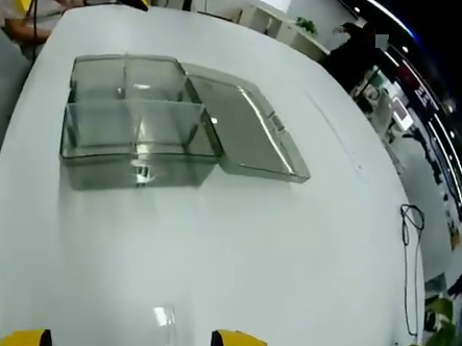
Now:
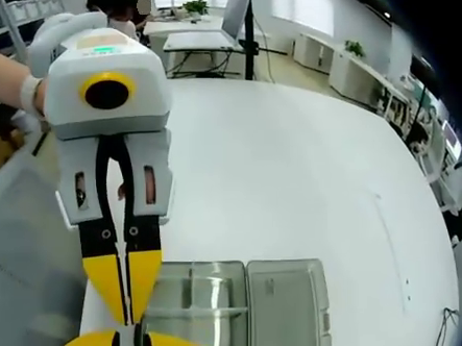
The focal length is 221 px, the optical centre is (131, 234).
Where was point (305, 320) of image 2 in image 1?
[254, 117]
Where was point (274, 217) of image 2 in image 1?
[203, 66]
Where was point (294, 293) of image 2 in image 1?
[234, 96]
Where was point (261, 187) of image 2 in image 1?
[188, 52]
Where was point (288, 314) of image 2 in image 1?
[234, 107]
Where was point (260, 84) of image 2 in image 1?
[194, 13]
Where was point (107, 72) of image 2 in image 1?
out of view
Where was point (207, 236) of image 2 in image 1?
hidden
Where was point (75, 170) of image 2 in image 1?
out of view
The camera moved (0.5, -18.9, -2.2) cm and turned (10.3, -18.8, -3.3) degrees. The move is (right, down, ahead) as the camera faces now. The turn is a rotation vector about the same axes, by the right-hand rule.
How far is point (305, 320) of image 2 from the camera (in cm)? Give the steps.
Same point in image 1: (254, 117)
Lens distortion: too large to triangulate
Depth by eye ≈ 18.2 cm
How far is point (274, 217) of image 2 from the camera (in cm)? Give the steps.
Same point in image 1: (203, 66)
Lens distortion: too large to triangulate
Depth by eye ≈ 28.0 cm
